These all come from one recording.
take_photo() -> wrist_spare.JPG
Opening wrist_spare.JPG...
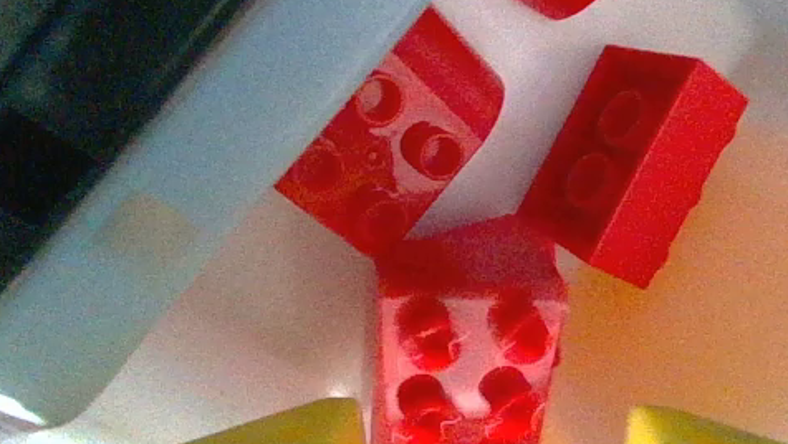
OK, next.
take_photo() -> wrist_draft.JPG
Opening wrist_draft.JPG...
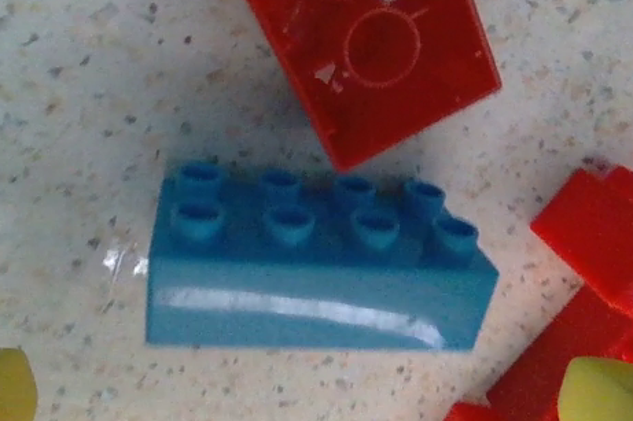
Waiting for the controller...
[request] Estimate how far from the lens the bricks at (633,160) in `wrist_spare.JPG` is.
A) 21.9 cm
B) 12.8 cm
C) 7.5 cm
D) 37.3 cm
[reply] B
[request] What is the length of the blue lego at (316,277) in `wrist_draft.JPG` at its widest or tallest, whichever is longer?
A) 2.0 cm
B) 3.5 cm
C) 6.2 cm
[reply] C
